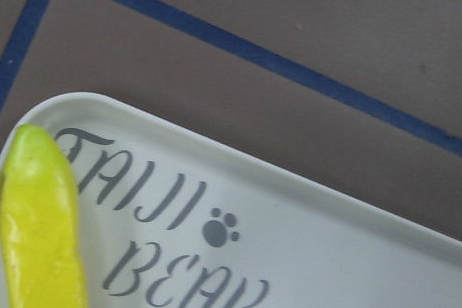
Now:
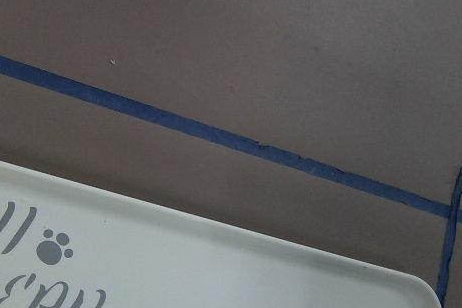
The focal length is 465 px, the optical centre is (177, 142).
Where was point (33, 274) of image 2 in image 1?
[196, 255]
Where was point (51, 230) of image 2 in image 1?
[219, 209]
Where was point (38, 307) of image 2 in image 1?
[198, 292]
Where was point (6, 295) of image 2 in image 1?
[167, 275]
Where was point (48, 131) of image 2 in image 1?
[224, 100]
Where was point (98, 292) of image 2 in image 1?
[261, 282]
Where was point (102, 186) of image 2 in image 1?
[275, 166]
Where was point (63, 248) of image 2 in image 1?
[229, 230]
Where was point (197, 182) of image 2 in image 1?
[375, 173]
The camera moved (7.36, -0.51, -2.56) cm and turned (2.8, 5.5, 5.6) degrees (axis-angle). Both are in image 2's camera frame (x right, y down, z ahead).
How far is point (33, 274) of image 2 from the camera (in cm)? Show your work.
In image 1: (196, 255)
Lens distortion: small
Without the rotation = (196, 255) rotated by (-2.8, -5.5, -5.6) degrees = (164, 279)
Disparity in x = 164 - 33 = 131 px
Pixels from centre = 164 - 177 = -13 px
Depth = (focal length * move right - pixels from centre * move ahead) / disparity = (465 * 7.36 - (-13) * (-2.56)) / 131 = (3422.4 - 33.28) / 131 = 3389.12 / 131 = 25.9 cm
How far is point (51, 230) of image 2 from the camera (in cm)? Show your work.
In image 1: (219, 209)
Lens distortion: small
Without the rotation = (219, 209) rotated by (-2.8, -5.5, -5.6) degrees = (182, 230)
Disparity in x = 182 - 51 = 131 px
Pixels from centre = 182 - 177 = 5 px
Depth = (focal length * move right - pixels from centre * move ahead) / disparity = (465 * 7.36 - 5 * (-2.56)) / 131 = (3422.4 - (-12.8)) / 131 = 3435.2 / 131 = 26.2 cm
